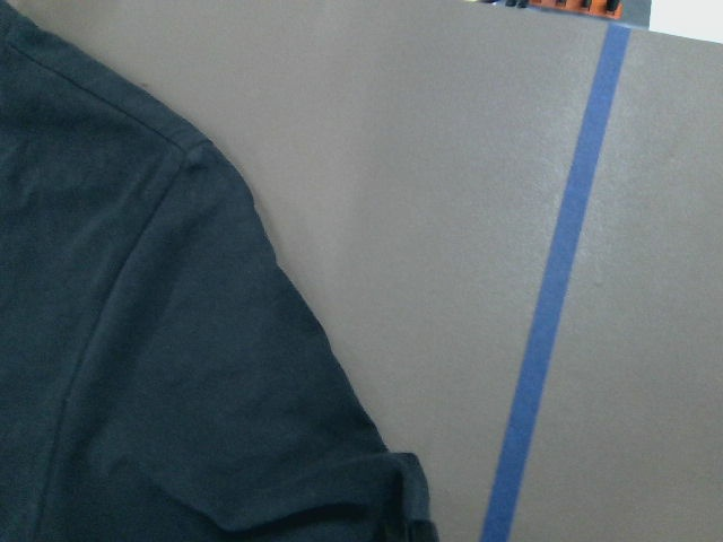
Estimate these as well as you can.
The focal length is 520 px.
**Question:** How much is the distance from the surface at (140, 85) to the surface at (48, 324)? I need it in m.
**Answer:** roughly 0.126m

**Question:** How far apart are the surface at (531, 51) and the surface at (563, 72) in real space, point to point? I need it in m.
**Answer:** roughly 0.018m

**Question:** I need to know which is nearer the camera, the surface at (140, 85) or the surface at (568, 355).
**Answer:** the surface at (568, 355)

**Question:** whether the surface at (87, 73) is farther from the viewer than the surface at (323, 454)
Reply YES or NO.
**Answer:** YES

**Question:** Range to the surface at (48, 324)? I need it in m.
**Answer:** roughly 0.237m

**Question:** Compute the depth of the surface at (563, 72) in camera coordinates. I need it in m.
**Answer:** roughly 0.238m

